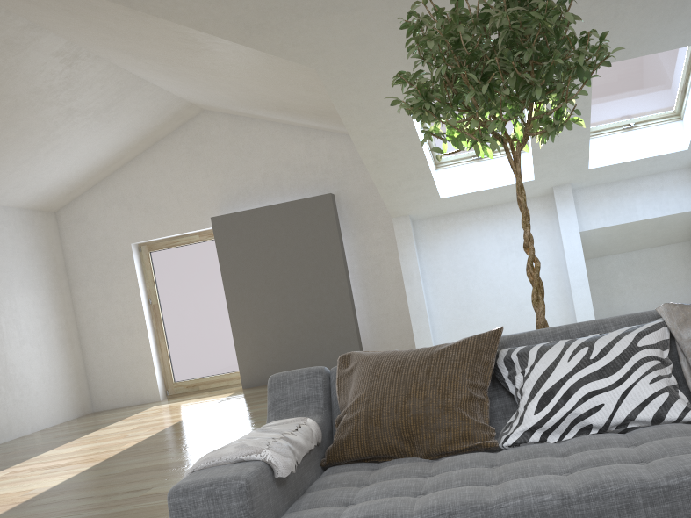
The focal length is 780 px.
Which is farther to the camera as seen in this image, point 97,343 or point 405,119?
point 97,343

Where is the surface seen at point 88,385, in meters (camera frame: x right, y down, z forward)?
(-3.49, 1.74, 10.91)

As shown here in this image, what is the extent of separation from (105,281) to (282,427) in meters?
9.17

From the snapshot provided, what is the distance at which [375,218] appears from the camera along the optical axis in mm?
10073

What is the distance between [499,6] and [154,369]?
29.2 feet

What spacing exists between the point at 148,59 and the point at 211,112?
2.95 metres

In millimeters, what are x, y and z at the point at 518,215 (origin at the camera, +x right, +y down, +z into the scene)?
(1983, -500, 8845)

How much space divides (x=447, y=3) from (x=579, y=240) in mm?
3673

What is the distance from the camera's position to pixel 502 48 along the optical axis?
2.62 m

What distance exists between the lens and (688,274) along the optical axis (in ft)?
30.2

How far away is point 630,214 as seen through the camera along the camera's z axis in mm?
8569

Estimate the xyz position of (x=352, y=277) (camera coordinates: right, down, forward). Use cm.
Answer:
(9, 25, 1013)

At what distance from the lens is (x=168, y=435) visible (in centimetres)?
691

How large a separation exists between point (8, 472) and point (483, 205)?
5460mm

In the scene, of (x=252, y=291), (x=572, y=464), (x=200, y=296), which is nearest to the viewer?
(x=572, y=464)

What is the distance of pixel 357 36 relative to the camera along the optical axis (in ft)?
20.1

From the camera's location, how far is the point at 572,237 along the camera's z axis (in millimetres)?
8550

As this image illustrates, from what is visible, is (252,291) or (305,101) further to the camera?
(252,291)

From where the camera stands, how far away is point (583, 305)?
8.51 meters

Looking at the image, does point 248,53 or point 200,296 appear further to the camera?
point 200,296

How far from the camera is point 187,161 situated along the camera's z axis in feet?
34.9

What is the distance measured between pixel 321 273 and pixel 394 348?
1351 millimetres

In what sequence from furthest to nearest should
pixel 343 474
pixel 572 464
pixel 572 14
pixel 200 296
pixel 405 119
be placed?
pixel 200 296
pixel 405 119
pixel 572 14
pixel 343 474
pixel 572 464
